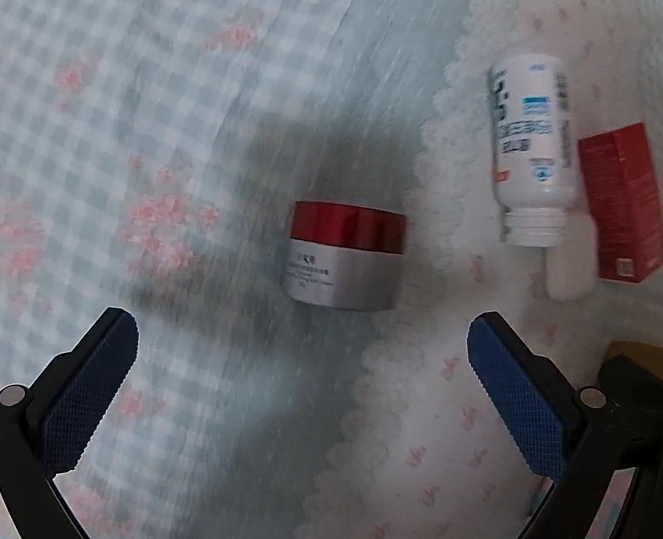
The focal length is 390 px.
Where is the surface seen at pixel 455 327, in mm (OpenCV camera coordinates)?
(66, 33, 203)

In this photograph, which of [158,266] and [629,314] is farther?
[629,314]

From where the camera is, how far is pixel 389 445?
0.199 meters

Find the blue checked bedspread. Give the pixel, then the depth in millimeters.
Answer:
(49, 66), 145 millimeters

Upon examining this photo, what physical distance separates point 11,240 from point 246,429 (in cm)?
15.3

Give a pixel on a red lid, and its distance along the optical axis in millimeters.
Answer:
(349, 227), 147 millimeters

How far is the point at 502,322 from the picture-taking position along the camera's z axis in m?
0.101

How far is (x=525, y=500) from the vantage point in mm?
228

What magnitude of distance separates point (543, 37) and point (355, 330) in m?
0.226

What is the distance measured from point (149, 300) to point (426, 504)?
0.199 metres

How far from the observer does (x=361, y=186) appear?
0.609 ft

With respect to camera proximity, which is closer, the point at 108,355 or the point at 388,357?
the point at 108,355

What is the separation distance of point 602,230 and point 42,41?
0.367m

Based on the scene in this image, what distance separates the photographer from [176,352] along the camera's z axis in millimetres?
172

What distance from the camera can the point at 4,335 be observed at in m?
0.151

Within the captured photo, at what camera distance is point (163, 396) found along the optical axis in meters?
0.172

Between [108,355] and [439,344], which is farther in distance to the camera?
[439,344]

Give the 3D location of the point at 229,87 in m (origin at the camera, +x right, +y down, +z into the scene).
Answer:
(-0.048, -0.086, 0.168)

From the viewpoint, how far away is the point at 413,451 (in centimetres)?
20.3
